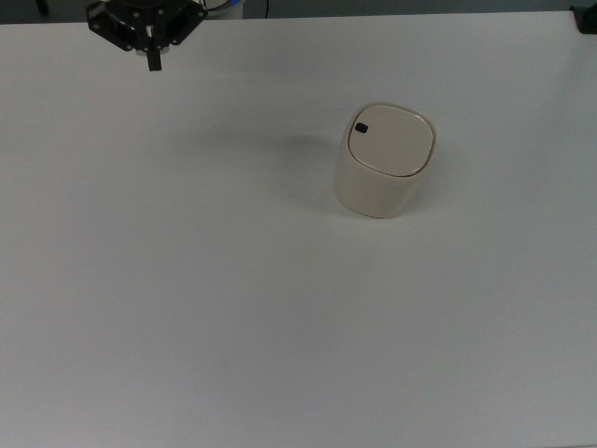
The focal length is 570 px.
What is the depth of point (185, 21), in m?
0.621
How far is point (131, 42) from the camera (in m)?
0.640
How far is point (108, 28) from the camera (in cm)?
60.8
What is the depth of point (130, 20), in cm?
59.2
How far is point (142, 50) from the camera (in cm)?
64.8
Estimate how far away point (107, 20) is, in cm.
60.3
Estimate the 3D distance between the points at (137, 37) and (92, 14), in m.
0.051
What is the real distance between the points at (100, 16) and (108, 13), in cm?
1.0
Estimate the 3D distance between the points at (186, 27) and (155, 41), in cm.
4.1
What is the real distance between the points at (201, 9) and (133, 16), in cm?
7.3
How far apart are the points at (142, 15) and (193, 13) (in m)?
0.054
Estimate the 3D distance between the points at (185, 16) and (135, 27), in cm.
5.4
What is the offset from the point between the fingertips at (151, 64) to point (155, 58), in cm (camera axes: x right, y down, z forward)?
0.9, 0.0, -2.4
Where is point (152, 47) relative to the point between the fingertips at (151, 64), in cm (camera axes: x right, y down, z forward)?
0.8, -0.6, -4.4
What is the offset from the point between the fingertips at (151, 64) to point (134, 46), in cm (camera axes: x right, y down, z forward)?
-1.2, -0.8, -4.3
